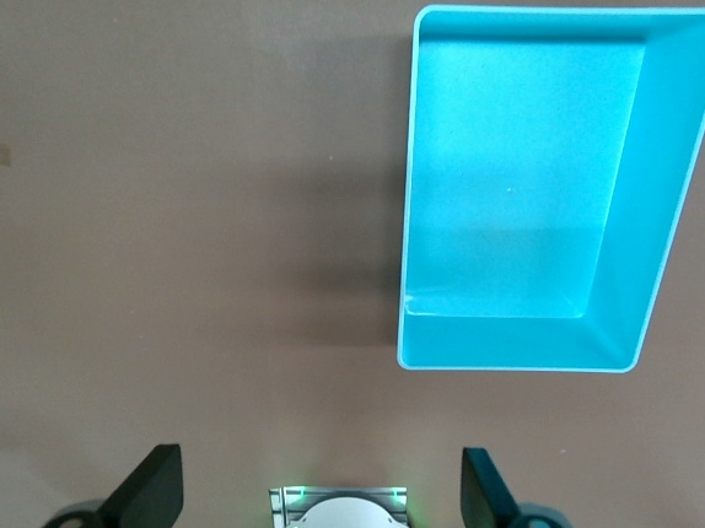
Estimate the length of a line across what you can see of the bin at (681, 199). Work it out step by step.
True size ~ 25.2 cm
Edge pixels: (406, 181), (686, 195)
Size in pixels = sqrt((686 - 406)**2 + (195 - 181)**2) = 280 px
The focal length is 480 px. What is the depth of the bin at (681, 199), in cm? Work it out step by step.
Distance = focal length * true size / size in pixels = 480 * 25.2 / 280 = 43.2 cm
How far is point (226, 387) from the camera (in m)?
0.608
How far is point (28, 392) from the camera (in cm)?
61.7
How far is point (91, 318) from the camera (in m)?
0.572
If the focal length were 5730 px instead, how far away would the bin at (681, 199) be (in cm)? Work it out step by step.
Distance = focal length * true size / size in pixels = 5730 * 25.2 / 280 = 515.7 cm
